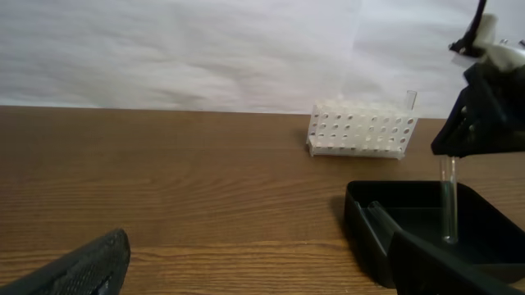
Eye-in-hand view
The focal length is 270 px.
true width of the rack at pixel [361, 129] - 9.9 cm
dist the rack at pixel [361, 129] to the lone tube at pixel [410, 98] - 28.8 cm
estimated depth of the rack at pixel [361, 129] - 47.6 cm
